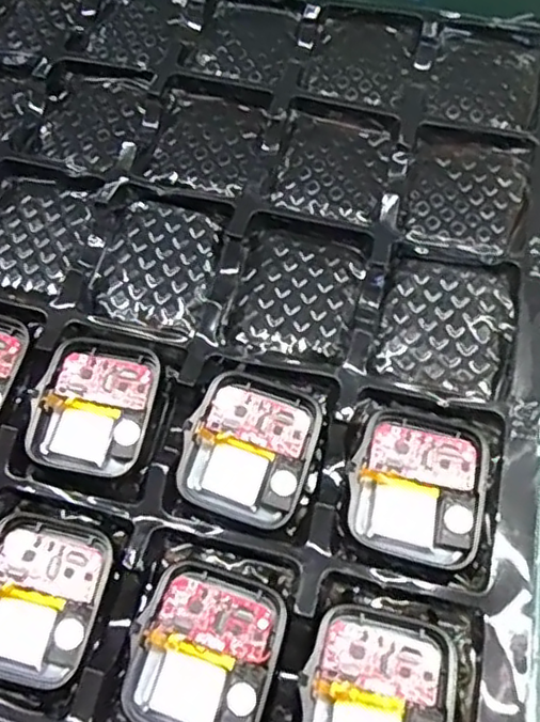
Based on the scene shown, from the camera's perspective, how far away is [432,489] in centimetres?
21.2

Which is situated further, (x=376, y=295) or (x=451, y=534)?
(x=376, y=295)

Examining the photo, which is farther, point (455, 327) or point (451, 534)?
point (455, 327)

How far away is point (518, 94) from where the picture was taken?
282 millimetres

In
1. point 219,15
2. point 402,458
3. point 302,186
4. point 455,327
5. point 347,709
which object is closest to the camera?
point 347,709

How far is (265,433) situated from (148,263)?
76mm

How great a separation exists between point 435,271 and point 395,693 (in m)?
0.130

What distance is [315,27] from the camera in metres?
0.294

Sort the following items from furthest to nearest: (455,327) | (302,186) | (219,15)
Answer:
(219,15) → (302,186) → (455,327)

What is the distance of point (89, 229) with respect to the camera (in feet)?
0.824

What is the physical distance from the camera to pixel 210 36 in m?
0.297

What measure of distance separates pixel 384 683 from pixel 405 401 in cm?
7.9

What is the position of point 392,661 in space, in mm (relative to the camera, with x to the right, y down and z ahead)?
(32, 79, 192)

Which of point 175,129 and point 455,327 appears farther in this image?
point 175,129

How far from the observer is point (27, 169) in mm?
262

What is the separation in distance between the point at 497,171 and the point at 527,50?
6.8 centimetres

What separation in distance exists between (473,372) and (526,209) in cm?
6.7

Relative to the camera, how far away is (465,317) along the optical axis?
236mm

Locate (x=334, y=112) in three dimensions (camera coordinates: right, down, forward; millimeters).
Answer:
(26, -100, 277)

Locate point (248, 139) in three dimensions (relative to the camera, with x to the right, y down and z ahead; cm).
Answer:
(-0.9, -8.7, 27.0)

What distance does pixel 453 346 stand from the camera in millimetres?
233

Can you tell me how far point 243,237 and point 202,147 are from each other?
1.87 inches

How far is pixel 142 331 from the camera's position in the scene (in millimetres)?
235
